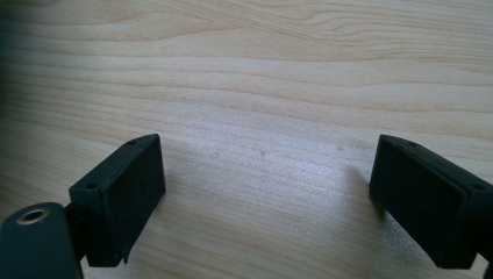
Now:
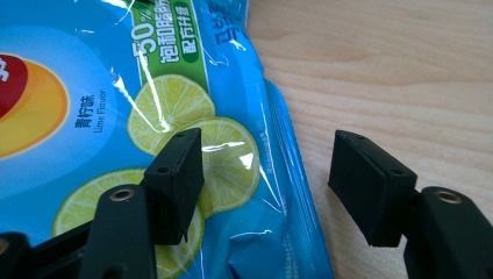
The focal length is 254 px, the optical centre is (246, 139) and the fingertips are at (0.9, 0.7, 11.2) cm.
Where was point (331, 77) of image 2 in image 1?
[98, 38]
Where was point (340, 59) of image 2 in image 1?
[111, 20]
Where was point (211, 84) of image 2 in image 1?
out of view
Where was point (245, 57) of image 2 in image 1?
out of view
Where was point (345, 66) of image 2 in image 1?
[114, 27]
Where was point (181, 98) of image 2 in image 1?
out of view
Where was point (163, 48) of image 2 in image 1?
out of view
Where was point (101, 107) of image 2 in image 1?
out of view
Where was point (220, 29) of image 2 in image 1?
out of view
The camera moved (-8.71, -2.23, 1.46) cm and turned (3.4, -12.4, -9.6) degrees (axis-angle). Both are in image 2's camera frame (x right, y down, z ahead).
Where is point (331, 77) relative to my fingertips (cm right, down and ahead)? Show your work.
Match in image 1: (98, 38)
Lens distortion: small
Corrected for the turn = (98, 38) rotated by (-3.4, 12.4, 9.6) degrees = (181, 46)
Shift in x = 181 − 331 = -150 px
Pixels from centre = 181 − 246 = -65 px
Depth = (focal length × move right − pixels from centre × move ahead) / shift = (254 × (-8.71) − (-65) × 1.46) / (-150) = (-2212.34 − (-94.9)) / (-150) = -2117.44 / (-150) = 14.1 cm
Right of the camera = (x − centre x) × depth / focal length = (331 − 246) × 14.1 / 254 = 4.7 cm
Down from the camera = (y − centre y) × depth / focal length = (77 − 139) × 14.1 / 254 = -3.4 cm
From the fingertips = (right, down, depth) − fingertips = (4.7, -3.4, 14.1) − (0.9, 0.7, 11.2) = (3.8, -4.1, 2.9) cm
Is that point where the fingertips would close? no
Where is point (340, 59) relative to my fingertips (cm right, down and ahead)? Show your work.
Match in image 1: (111, 20)
Lens distortion: small
Corrected for the turn = (111, 20) rotated by (-3.4, 12.4, 9.6) degrees = (195, 32)
Shift in x = 195 − 340 = -145 px
Pixels from centre = 195 − 246 = -51 px
Depth = (focal length × move right − pixels from centre × move ahead) / shift = (254 × (-8.71) − (-51) × 1.46) / (-145) = (-2212.34 − (-74.46)) / (-145) = -2137.88 / (-145) = 14.7 cm
Right of the camera = (x − centre x) × depth / focal length = (340 − 246) × 14.7 / 254 = 5.4 cm
Down from the camera = (y − centre y) × depth / focal length = (59 − 139) × 14.7 / 254 = -4.6 cm
From the fingertips = (right, down, depth) − fingertips = (5.4, -4.6, 14.7) − (0.9, 0.7, 11.2) = (4.5, -5.3, 3.5) cm
Is that point where the fingertips would close? no
